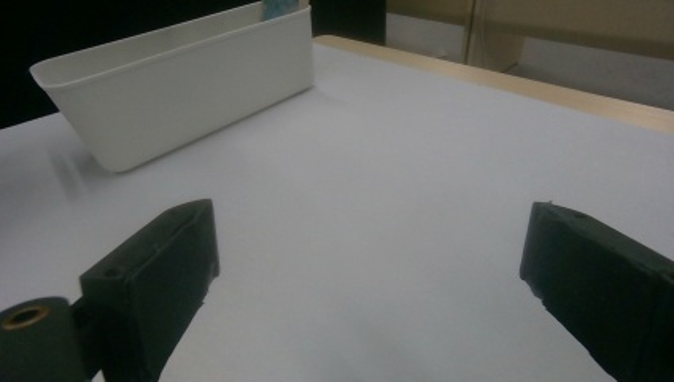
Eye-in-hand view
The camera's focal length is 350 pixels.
The white bin at (x=191, y=78) is how far from the camera?

I'd estimate 33.5 centimetres.

How far do you reckon the point at (x=673, y=124) is from the white bin at (x=191, y=78)?

Roughly 48.4 centimetres in a straight line.

What's the depth to the point at (x=245, y=242)?

The point at (x=245, y=242) sits about 25.5 centimetres away.

Let me know the depth of the point at (x=673, y=124).

34.8 centimetres from the camera.

distance from camera to the point at (x=318, y=304)?

It's 21.0 centimetres away.

When you look at this picture and think about how far things are from the camera, which would you say is nearer, the point at (x=258, y=288) or the point at (x=264, y=214)?

The point at (x=258, y=288) is closer to the camera.

Please give distance of the point at (x=177, y=271) from the point at (x=258, y=288).

Close to 16.1 centimetres.

Could you figure out which of the point at (x=177, y=271) and the point at (x=45, y=70) is farther away?

The point at (x=45, y=70) is more distant.

